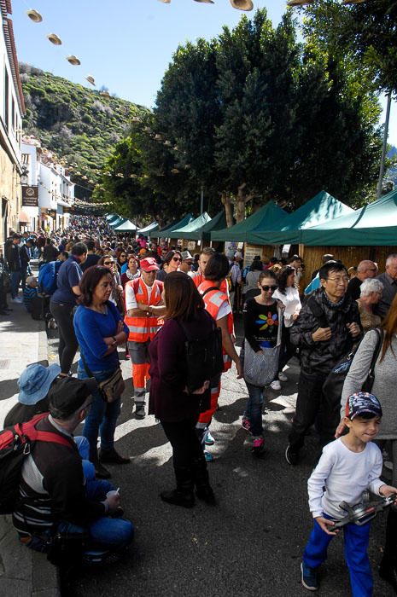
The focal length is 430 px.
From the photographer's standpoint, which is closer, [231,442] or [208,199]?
[231,442]

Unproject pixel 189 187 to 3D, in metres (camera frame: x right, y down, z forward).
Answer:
(-0.39, -5.11, 19.58)

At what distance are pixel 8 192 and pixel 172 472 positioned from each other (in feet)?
59.3

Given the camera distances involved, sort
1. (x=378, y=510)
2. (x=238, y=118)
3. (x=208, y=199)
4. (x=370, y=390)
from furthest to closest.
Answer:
1. (x=208, y=199)
2. (x=238, y=118)
3. (x=370, y=390)
4. (x=378, y=510)

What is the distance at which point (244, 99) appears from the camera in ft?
47.8

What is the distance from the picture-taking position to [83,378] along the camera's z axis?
3.58 m

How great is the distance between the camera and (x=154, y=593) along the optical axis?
2.42 meters

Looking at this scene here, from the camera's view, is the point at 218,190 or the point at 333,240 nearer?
the point at 333,240

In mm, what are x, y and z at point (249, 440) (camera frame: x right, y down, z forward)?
(525, 1456, 4371)

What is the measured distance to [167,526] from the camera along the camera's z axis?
9.82 ft

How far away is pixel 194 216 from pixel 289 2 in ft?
61.8

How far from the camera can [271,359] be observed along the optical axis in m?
4.00

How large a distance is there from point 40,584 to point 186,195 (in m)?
18.7

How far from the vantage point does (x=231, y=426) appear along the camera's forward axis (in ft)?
15.5

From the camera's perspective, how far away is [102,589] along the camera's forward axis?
2445mm

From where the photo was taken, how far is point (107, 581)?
2510mm

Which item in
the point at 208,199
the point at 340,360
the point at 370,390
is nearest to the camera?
the point at 370,390

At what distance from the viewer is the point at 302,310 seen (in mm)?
3637

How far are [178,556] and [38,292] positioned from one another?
7560 mm

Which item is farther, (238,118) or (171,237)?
(171,237)

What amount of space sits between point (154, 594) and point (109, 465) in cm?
149

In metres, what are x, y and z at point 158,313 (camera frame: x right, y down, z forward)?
(-0.45, 0.17, 4.80)

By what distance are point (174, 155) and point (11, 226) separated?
891cm
